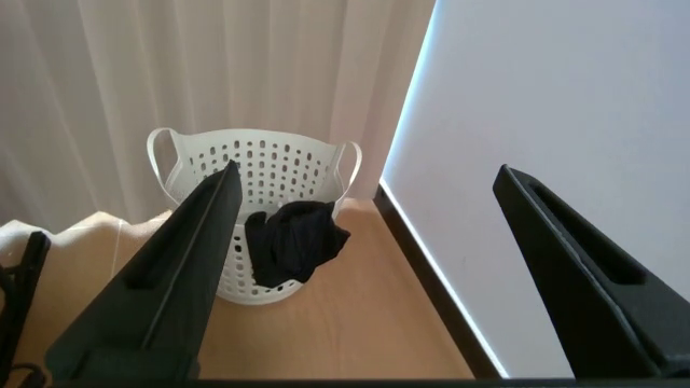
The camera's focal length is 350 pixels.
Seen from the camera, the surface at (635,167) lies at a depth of 0.51 metres.
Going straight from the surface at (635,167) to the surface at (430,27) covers 0.60 metres.
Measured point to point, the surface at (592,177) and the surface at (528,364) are 0.41 metres apart.
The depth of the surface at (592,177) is 0.57 metres.
